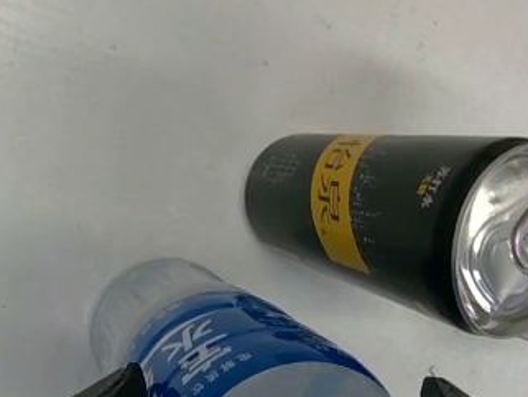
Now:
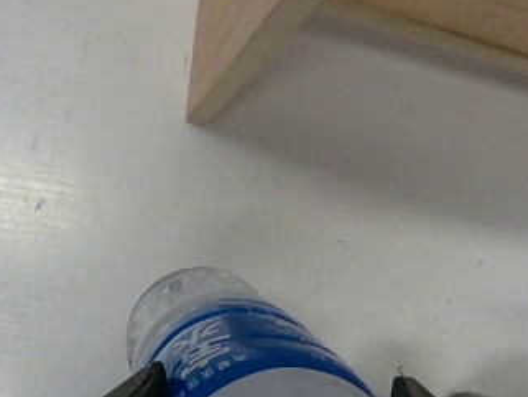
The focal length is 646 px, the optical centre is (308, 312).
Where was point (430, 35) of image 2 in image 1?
out of view
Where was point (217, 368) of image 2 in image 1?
moved
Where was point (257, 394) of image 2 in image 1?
moved
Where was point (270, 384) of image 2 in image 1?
moved
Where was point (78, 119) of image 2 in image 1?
out of view
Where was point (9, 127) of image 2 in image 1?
out of view
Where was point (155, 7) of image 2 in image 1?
out of view
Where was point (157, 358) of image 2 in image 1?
moved
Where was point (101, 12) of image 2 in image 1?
out of view
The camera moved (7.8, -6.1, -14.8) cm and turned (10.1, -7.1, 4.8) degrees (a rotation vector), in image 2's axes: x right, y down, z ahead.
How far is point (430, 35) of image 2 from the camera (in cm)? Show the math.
Same point in image 1: out of view, so can't triangulate
Depth by eye ~ 26.2 cm
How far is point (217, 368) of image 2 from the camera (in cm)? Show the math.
Same point in image 1: it moved, so can't triangulate
Depth by eye ~ 14.5 cm
